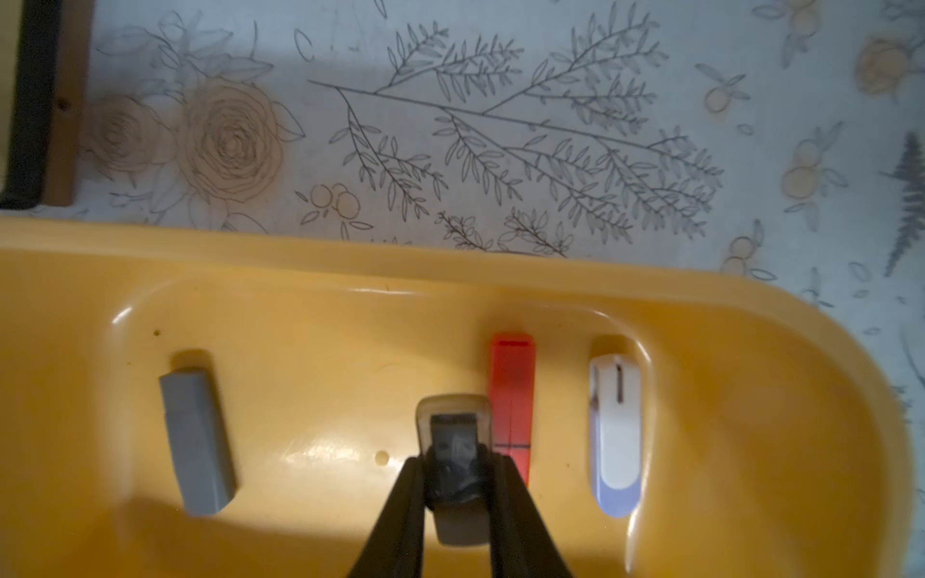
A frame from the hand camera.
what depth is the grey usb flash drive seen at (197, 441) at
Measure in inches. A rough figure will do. I'd say 5 in.
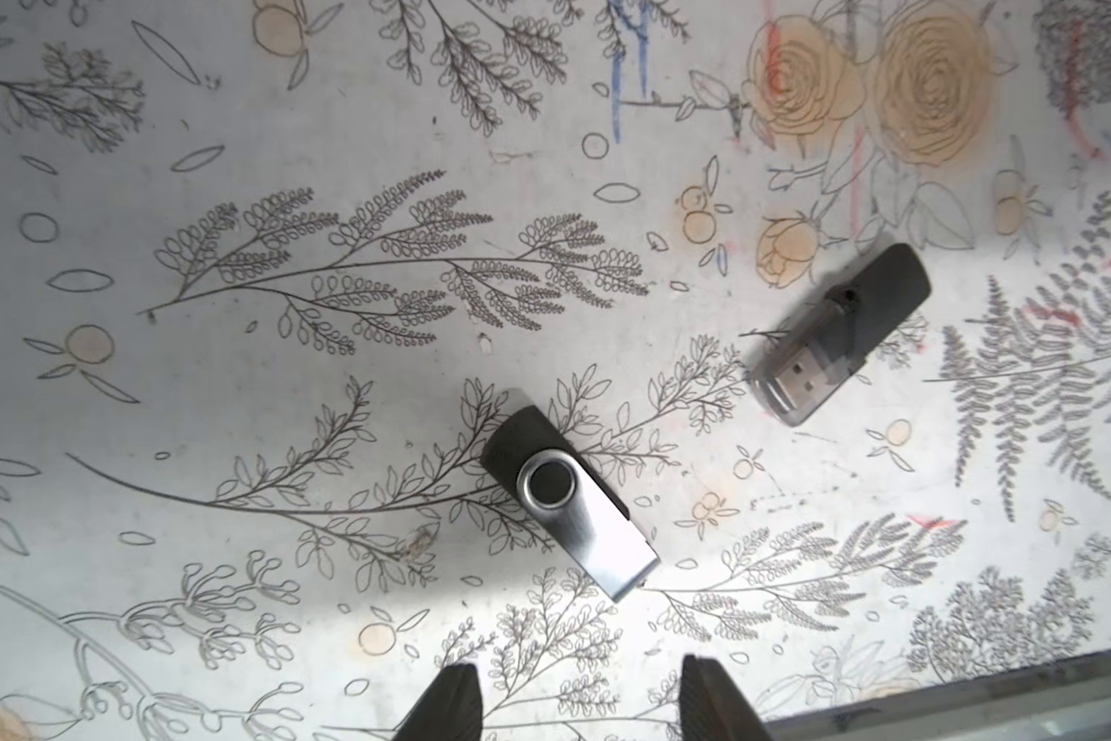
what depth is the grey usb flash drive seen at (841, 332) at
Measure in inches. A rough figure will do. I'd say 5 in.
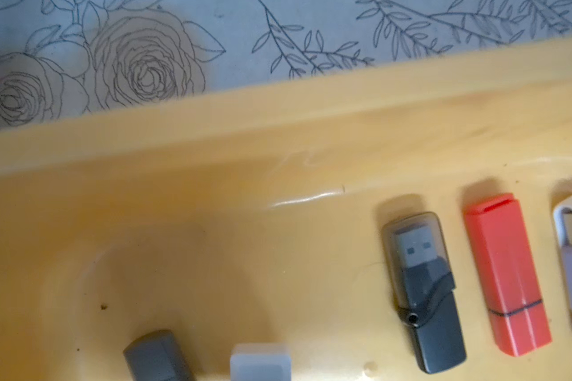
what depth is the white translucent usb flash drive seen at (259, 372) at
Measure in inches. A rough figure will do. I'd say 3 in.
